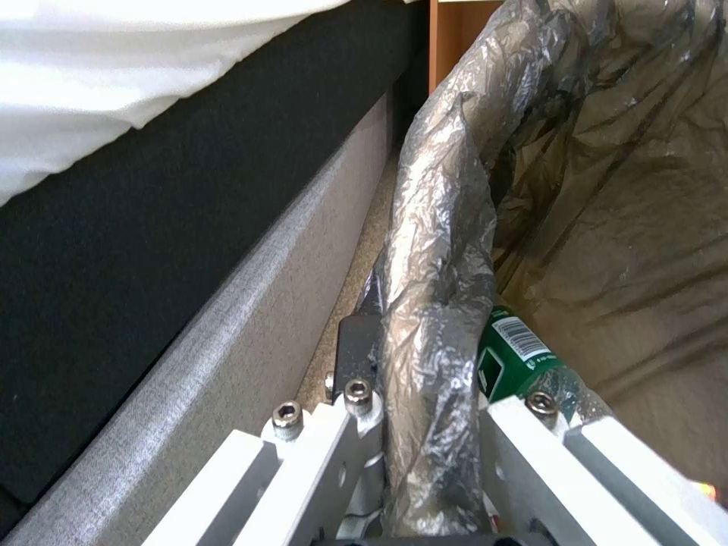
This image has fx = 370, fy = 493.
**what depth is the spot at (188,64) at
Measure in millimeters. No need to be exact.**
It's 316 mm away.

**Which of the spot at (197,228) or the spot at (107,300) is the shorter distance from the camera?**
That would be the spot at (107,300).

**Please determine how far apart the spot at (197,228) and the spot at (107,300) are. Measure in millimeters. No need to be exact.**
About 100 mm apart.

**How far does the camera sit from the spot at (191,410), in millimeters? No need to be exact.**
418 mm.

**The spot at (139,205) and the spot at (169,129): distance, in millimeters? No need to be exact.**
They're about 56 mm apart.

